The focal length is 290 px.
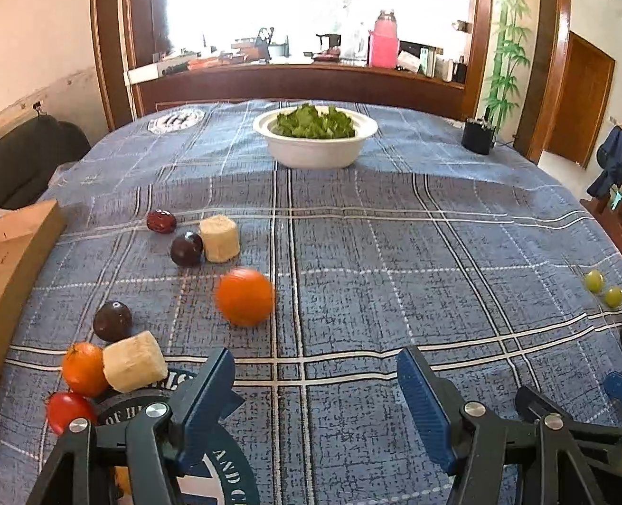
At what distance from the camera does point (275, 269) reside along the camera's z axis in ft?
0.721

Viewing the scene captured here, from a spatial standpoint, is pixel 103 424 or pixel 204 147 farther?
pixel 204 147

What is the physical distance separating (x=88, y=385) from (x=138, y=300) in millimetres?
83

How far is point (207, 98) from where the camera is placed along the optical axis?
84.1 centimetres

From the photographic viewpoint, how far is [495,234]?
26.3cm

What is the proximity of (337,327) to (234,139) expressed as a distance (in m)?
0.362

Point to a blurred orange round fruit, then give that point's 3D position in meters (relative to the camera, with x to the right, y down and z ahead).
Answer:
(244, 296), at (-0.038, 0.025, 0.162)

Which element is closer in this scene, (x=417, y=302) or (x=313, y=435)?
(x=313, y=435)

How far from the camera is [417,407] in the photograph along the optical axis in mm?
83

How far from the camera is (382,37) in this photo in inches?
24.40

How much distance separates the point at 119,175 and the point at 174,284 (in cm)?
27.6

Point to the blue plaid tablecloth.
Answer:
(424, 257)

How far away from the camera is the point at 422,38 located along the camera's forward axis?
709 mm

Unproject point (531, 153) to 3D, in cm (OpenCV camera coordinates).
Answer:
(67.8, -32.5, 68.3)

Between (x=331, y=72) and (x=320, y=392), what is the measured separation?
794 millimetres

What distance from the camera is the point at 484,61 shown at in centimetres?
57.3

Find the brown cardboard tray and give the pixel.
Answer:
(1, 286)

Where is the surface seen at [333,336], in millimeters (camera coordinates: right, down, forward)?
(14, 52, 175)

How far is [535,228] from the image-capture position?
0.908ft

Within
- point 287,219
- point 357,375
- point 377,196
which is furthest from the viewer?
point 377,196
